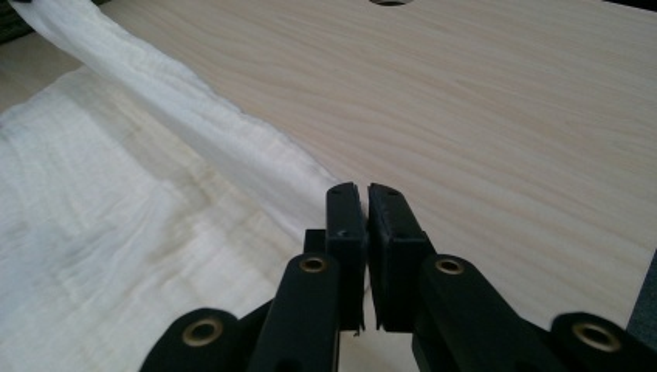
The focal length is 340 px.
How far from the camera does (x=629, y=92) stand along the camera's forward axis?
0.218 metres

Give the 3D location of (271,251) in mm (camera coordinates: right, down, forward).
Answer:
(-28, 33, 169)

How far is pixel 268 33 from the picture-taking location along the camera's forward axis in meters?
0.296

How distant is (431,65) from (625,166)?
135mm

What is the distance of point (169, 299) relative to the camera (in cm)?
15.8

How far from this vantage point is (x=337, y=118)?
0.735 ft

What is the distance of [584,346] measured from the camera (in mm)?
52

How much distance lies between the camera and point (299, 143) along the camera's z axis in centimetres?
21.3

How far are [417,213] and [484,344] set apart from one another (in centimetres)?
12.9

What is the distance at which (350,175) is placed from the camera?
0.194 metres

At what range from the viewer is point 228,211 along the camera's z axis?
0.186 metres

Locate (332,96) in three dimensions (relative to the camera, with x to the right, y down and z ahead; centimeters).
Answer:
(0.3, -6.3, 23.8)

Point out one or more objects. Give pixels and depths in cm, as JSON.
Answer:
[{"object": "cloth", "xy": [116, 202], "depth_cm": 19.6}]

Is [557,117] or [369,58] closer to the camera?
[557,117]

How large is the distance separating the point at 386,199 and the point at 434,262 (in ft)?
0.087

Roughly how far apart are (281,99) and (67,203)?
5.80 inches

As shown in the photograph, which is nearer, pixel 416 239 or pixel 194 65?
pixel 416 239

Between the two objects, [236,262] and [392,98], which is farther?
[392,98]
